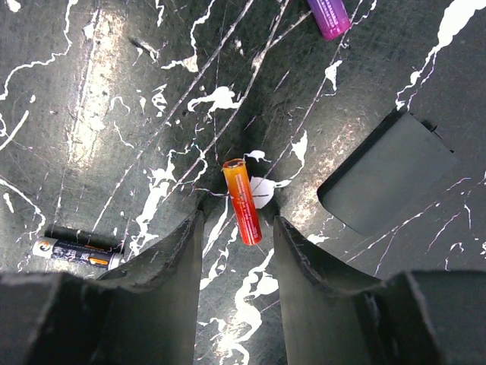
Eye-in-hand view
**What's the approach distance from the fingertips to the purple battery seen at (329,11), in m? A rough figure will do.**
0.03 m

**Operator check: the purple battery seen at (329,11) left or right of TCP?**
right

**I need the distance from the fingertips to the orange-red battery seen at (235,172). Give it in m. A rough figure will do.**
0.03 m

